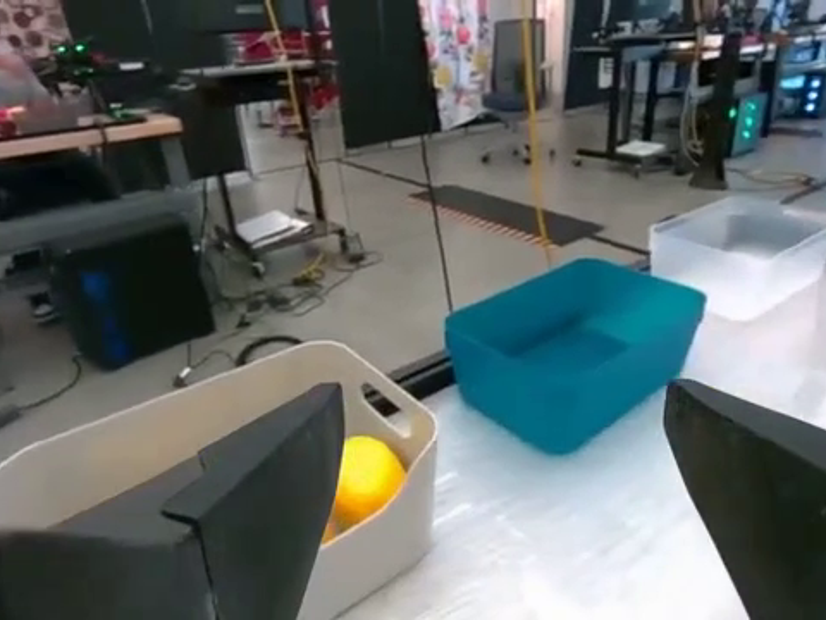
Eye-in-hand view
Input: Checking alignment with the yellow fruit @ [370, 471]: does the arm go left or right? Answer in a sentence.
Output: Horizontally, the yellow fruit @ [370, 471] is offset from the gripper to the left.
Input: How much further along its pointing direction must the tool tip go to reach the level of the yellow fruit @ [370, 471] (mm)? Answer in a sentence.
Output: Depth-wise, along the approach, the yellow fruit @ [370, 471] lies in front of the fingers by 162mm.
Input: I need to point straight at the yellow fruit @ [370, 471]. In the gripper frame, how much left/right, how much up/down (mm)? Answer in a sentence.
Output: The alignment correction needed for the yellow fruit @ [370, 471] in the gripper's frame is 54mm left and 129mm down.
